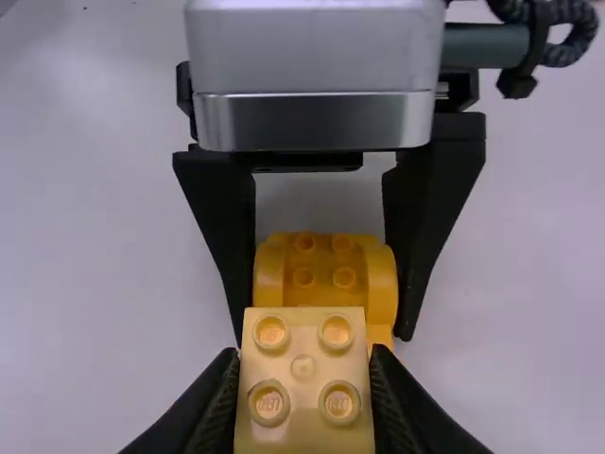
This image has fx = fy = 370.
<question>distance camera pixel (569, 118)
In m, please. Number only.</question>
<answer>0.257</answer>
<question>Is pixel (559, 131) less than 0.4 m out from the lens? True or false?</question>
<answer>true</answer>
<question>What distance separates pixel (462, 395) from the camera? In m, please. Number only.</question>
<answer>0.153</answer>
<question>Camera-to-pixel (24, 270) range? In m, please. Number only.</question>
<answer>0.172</answer>
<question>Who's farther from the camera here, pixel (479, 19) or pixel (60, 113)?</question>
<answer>pixel (479, 19)</answer>
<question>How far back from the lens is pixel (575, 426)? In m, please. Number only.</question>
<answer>0.149</answer>
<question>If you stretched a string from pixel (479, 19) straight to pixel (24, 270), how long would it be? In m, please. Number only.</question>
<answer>0.384</answer>
